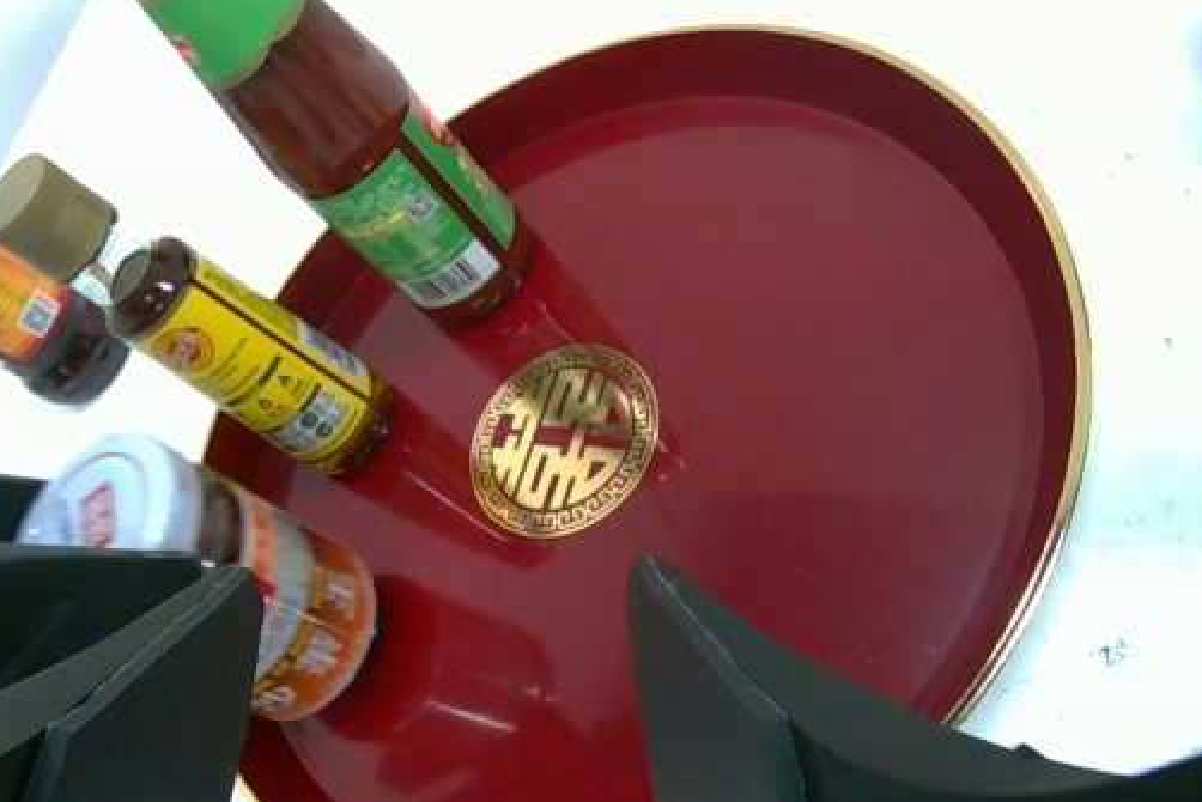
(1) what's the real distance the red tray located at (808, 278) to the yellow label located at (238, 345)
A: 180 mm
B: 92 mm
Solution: A
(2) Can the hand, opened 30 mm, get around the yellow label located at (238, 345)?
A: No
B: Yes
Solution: A
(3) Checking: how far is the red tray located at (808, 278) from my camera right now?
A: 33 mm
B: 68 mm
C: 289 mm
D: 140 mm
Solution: C
